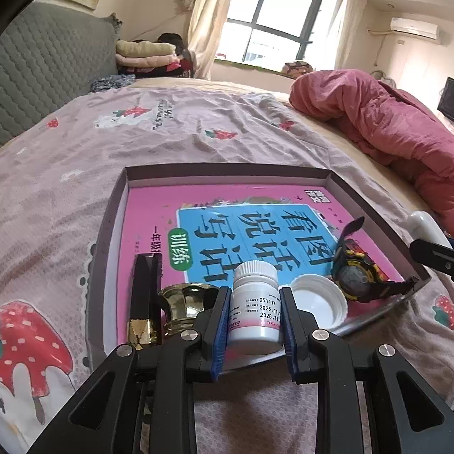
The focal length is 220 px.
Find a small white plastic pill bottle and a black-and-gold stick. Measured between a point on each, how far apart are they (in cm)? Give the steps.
Small white plastic pill bottle: at (256, 306), depth ≈ 9.9 cm
Black-and-gold stick: at (144, 295), depth ≈ 12.3 cm
Gap across the image ≈ 7.1 cm
Depth gap = 12.3 - 9.9 = 2.4 cm
Total distance = √(gap across the image² + depth gap²) = √(7.1² + 2.4²) = 7.5 cm
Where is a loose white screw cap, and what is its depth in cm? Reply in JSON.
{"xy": [318, 302], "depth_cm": 16.6}
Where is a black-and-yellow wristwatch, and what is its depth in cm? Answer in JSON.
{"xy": [356, 277], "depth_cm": 16.3}
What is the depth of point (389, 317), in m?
0.186
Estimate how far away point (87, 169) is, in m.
0.238
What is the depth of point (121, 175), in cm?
20.1
